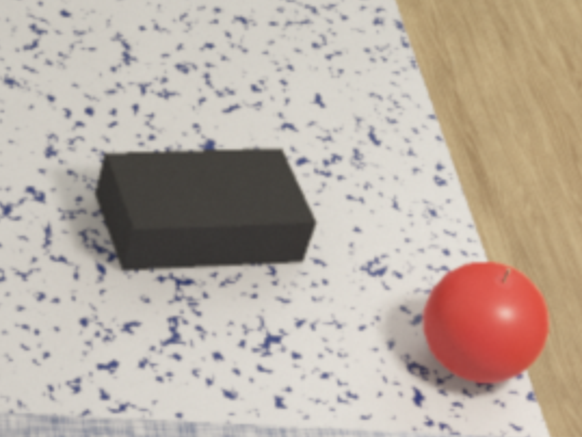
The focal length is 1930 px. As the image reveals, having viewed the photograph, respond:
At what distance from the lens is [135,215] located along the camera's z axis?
1191 millimetres

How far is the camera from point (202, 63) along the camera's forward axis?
4.543ft

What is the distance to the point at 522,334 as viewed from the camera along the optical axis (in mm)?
1171

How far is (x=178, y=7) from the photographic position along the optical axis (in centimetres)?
142.9

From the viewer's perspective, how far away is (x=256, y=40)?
1.422 meters

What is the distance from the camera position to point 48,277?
3.888ft

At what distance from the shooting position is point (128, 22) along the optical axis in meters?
1.400
